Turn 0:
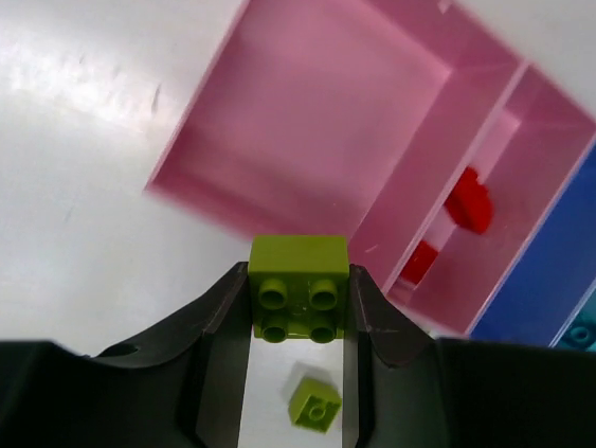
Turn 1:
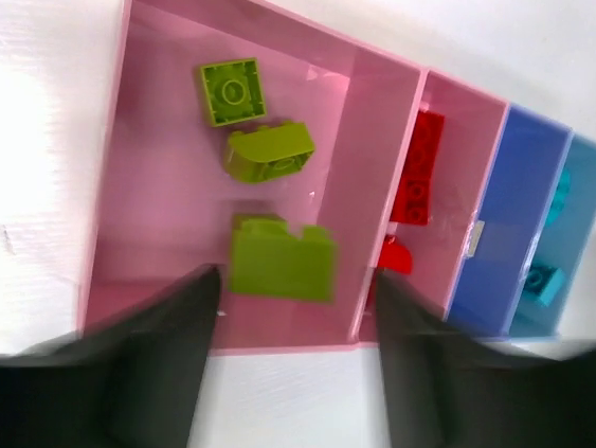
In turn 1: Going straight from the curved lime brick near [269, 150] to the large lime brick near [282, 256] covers 99 mm.
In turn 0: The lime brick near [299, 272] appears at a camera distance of 128 mm.
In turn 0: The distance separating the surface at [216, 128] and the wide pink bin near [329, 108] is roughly 78 mm.
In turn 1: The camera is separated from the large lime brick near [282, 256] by 150 mm.
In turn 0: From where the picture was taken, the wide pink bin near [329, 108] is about 284 mm away.
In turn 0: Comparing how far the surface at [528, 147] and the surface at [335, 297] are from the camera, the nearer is the surface at [335, 297].
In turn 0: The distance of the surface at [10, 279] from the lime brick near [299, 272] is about 233 mm.
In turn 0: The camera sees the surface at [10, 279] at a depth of 268 mm.
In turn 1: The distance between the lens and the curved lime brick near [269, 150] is 233 mm.
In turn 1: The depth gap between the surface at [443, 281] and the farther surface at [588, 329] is 243 mm.
